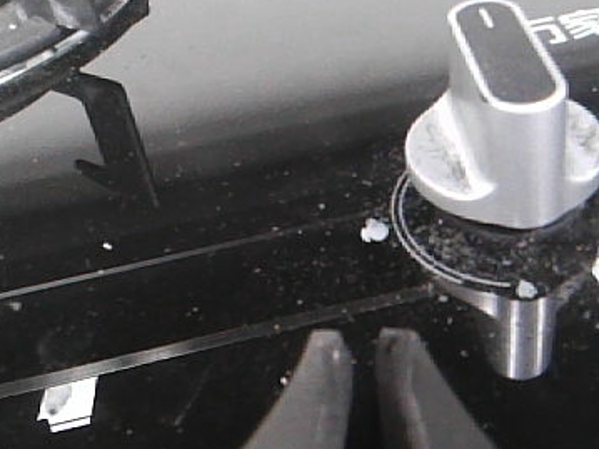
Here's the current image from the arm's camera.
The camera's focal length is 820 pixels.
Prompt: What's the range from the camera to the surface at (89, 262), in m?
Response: about 0.199 m

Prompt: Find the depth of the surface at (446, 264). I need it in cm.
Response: about 17.6 cm

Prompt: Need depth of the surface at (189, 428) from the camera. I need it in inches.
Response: about 6.2 in

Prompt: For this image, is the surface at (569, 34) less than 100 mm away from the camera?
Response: no

